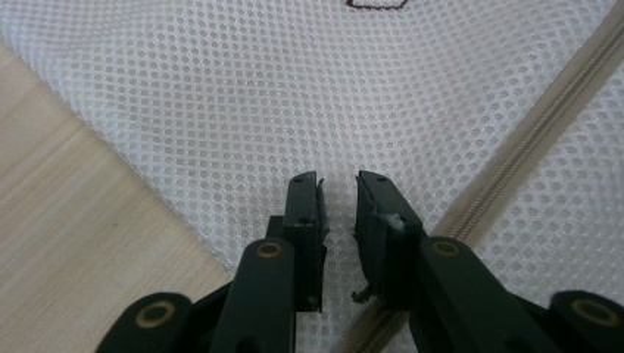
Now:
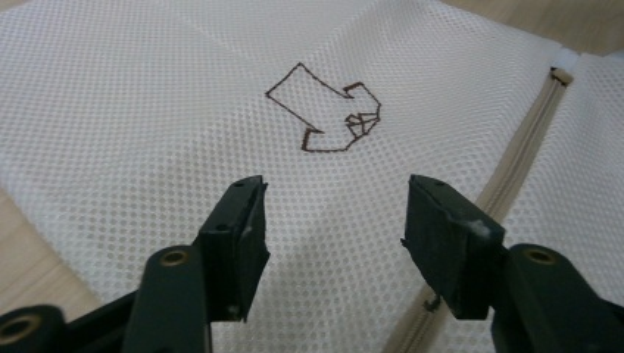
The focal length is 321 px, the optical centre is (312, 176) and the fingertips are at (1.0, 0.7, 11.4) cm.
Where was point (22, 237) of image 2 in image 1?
[37, 100]
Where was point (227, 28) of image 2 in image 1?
out of view
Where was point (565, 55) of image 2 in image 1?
out of view
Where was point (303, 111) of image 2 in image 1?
out of view
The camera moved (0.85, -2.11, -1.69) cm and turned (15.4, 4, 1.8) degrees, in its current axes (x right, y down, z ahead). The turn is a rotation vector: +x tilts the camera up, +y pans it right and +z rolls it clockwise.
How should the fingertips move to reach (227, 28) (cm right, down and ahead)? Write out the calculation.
In image 1: out of view, so can't triangulate
Depth by eye: about 21.9 cm
Right of the camera = (x - centre x) * depth / focal length = (227 - 312) * 21.9 / 321 = -5.8 cm
Down from the camera = (y - centre y) * depth / focal length = (28 - 176) * 21.9 / 321 = -10.1 cm
From the fingertips = (right, down, depth) - fingertips = (-5.8, -10.1, 21.9) - (1.0, 0.7, 11.4) = (-6.8, -10.8, 10.5) cm
Between the fingers? no
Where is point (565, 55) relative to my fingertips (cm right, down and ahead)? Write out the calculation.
In image 1: out of view, so can't triangulate
Depth by eye: about 22.2 cm
Right of the camera: about 17.8 cm
Down from the camera: about -8.5 cm
From the fingertips = (right, down, depth) - fingertips = (17.8, -8.5, 22.2) - (1.0, 0.7, 11.4) = (16.8, -9.2, 10.8) cm
Between the fingers? no
